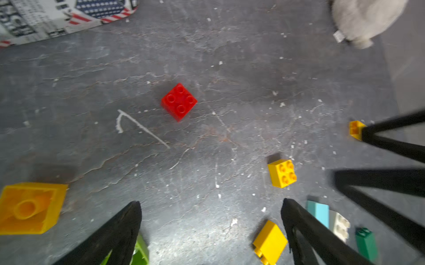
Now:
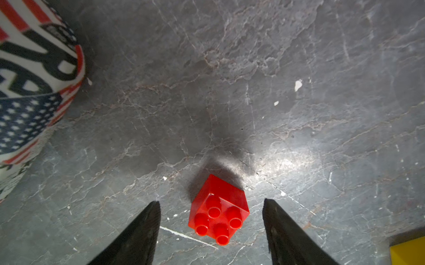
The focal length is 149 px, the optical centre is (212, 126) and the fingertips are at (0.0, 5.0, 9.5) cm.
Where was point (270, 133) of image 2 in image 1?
[209, 77]
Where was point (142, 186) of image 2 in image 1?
[130, 82]
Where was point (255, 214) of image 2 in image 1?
[197, 123]
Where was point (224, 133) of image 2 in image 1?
[188, 69]
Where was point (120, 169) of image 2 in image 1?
[120, 67]
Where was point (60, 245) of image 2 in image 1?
[11, 115]
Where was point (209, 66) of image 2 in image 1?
[187, 41]
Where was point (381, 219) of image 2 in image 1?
[260, 143]
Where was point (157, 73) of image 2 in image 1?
[163, 33]
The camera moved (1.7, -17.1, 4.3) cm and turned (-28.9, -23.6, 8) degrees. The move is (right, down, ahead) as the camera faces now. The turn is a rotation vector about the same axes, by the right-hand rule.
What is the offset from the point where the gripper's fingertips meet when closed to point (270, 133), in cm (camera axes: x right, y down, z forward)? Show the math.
Same point in image 1: (209, 77)
Lens distortion: small
With the camera's turn undone = (209, 77) rotated by (28.9, 23.6, -8) degrees = (269, -50)
Parallax in y = -50 - 133 = -183 px
Pixels from centre = -50 - 126 = -176 px
Depth = (focal length · move down - pixels from centre · move ahead) / parallax = (149 · (-17.1) - (-176) · 4.3) / (-183) = (-2547.9 - (-756.8)) / (-183) = -1791.1 / (-183) = 9.8 cm
Right of the camera = (x - centre x) · depth / focal length = (270 - 212) · 9.8 / 149 = 3.8 cm
Down from the camera = (y - centre y) · depth / focal length = (133 - 126) · 9.8 / 149 = 0.5 cm
From the fingertips = (right, down, depth) - fingertips = (3.8, 0.5, 9.8) - (0.0, 5.0, 9.5) = (3.8, -4.5, 0.3) cm
Would closing now pinch that exact spot? no
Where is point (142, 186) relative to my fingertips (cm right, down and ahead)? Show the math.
Same point in image 1: (130, 82)
Lens distortion: small
With the camera's turn undone = (130, 82) rotated by (28.9, 23.6, -8) degrees = (175, 3)
Parallax in y = 3 - 186 = -183 px
Pixels from centre = 3 - 126 = -123 px
Depth = (focal length · move down - pixels from centre · move ahead) / parallax = (149 · (-17.1) - (-123) · 4.3) / (-183) = (-2547.9 - (-528.9)) / (-183) = -2019 / (-183) = 11.0 cm
Right of the camera ≈ -5.2 cm
Down from the camera ≈ 4.1 cm
From the fingertips = (right, down, depth) - fingertips = (-5.2, 4.1, 11.0) - (0.0, 5.0, 9.5) = (-5.2, -0.9, 1.5) cm
Would closing now pinch that exact spot? no
